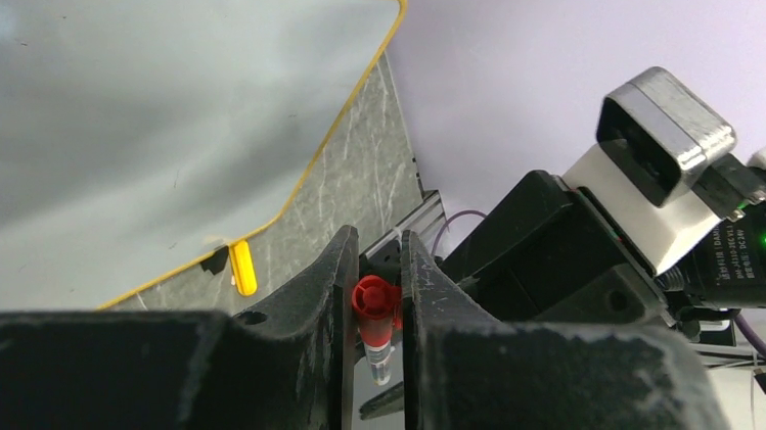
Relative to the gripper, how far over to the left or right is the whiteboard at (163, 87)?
Left 10.8cm.
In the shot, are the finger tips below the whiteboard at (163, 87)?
Yes.
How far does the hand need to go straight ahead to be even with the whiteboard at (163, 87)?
8.7cm.
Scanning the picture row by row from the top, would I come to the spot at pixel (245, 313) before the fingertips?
No.
